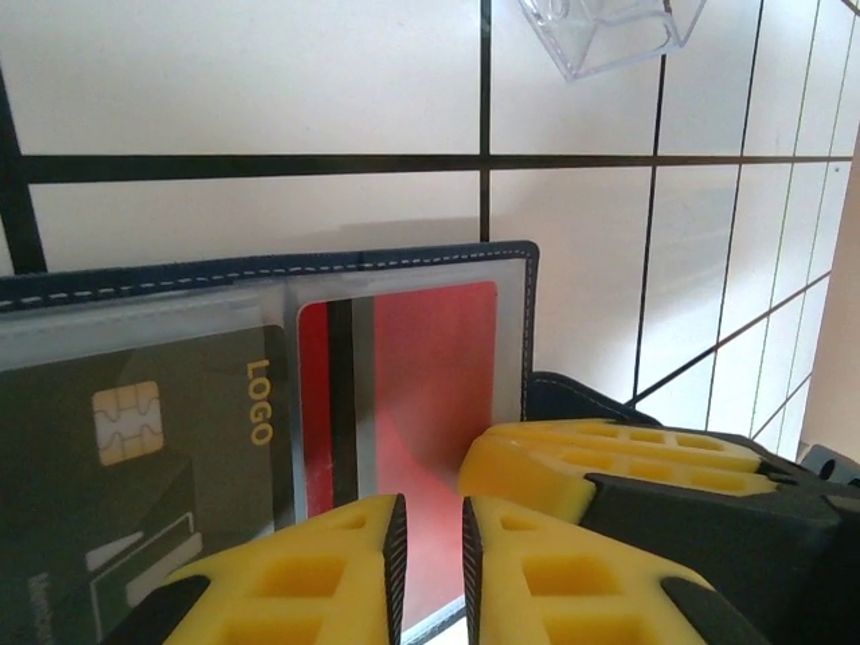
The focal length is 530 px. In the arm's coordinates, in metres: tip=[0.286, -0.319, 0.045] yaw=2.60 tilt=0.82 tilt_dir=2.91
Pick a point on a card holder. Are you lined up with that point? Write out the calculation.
Card holder: pixel (159, 393)
Going straight down, the gripper lands at: (354, 473)
Offset right in the image ≈ -0.035 m
Offset up in the image ≈ 0.027 m
Image right, in the arm's axes = (cos(yaw), sin(yaw)) = (cos(2.60), sin(2.60)) = (-0.857, 0.516)
Image up, in the arm's axes = (-sin(yaw), cos(yaw)) = (-0.516, -0.857)
Move = offset right × image right + offset up × image up = -0.035 × (-0.857, 0.516) + 0.027 × (-0.516, -0.857) = (0.016, -0.041) m
Target = tip + move = (0.286, -0.319) + (0.016, -0.041) = (0.302, -0.360) m
Distance to move = √(0.016² + (-0.041)²) = 0.044 m
Lined up (within 0.02 m)? 0.044 ≥ 0.02, so no
